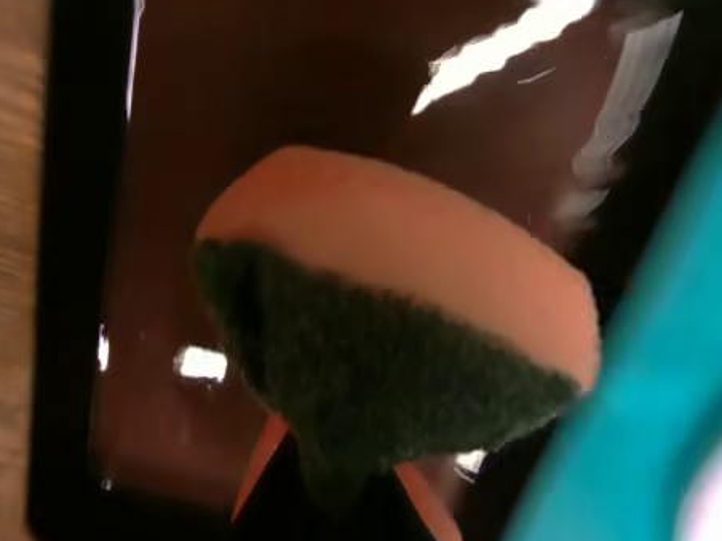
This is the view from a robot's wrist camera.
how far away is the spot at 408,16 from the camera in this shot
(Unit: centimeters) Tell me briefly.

Depth: 17.0 centimetres.

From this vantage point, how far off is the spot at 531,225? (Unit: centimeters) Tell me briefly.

19.5 centimetres from the camera.

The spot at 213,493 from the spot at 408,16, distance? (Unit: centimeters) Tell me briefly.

It comes to 22.1 centimetres.

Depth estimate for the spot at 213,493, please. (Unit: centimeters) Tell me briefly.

I'd say 24.3 centimetres.

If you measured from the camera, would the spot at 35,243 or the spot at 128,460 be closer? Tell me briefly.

The spot at 35,243 sits closer.

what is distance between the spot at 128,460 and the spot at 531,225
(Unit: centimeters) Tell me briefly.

Roughly 20.5 centimetres in a straight line.

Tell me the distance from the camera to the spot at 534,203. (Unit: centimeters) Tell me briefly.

It's about 19.3 centimetres away.

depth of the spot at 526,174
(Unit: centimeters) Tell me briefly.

18.9 centimetres.

